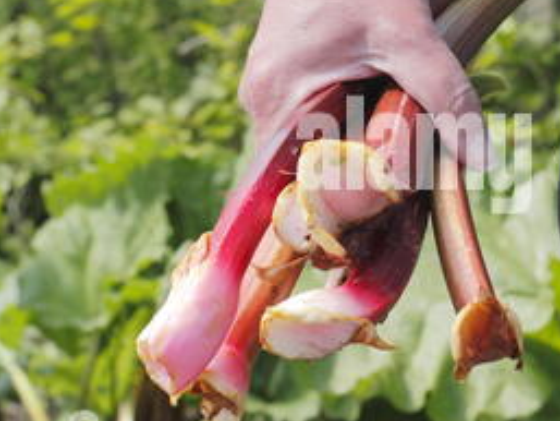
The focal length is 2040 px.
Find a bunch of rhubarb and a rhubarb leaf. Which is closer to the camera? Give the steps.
Bunch of rhubarb: at (347, 217), depth ~ 82.4 cm
Rhubarb leaf: at (149, 182), depth ~ 180.5 cm
Depths: 82.4 < 180.5
Closer to the camera: bunch of rhubarb
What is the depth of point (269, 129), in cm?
87.1
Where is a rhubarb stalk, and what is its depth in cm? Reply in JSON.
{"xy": [393, 225], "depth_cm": 86.2}
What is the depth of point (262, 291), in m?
0.852
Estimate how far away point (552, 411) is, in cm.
164.8
